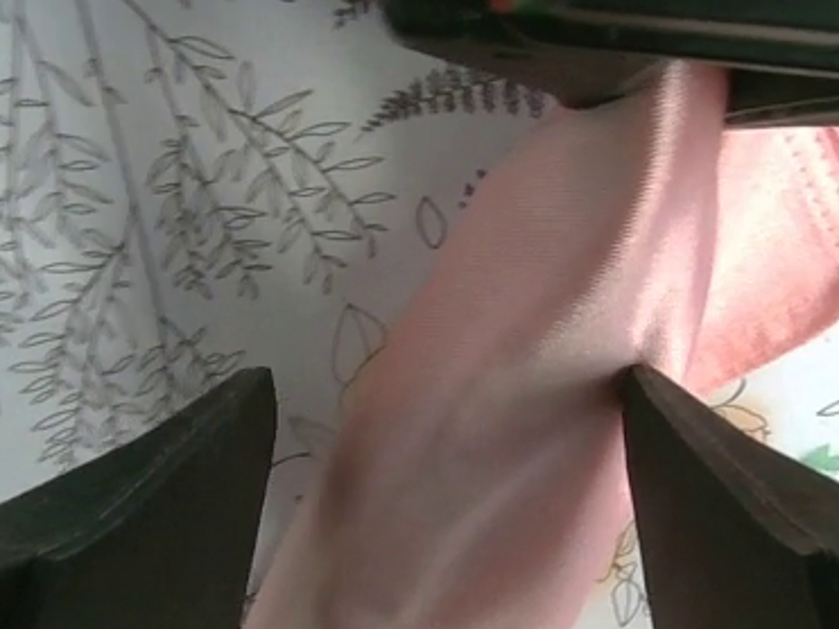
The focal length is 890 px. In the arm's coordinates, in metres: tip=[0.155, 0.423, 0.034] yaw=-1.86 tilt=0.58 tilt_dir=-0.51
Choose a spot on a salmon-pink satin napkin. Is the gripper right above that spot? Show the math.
Salmon-pink satin napkin: pixel (442, 559)
Going straight down, the gripper lands at: (447, 391)
Gap right in the image ≈ -0.001 m
Gap up in the image ≈ -0.031 m
Image right, in the arm's axes = (cos(yaw), sin(yaw)) = (cos(-1.86), sin(-1.86)) = (-0.285, -0.958)
Image up, in the arm's axes = (-sin(yaw), cos(yaw)) = (0.958, -0.285)
Move = gap right × image right + gap up × image up = -0.001 × (-0.285, -0.958) + (-0.031) × (0.958, -0.285) = (-0.029, 0.010) m
New position = tip + move = (0.155, 0.423) + (-0.029, 0.010) = (0.126, 0.433) m
Length of the move = √((-0.029)² + 0.010²) = 0.031 m
Lined up (within 0.02 m)? 0.031 ≥ 0.02, so no
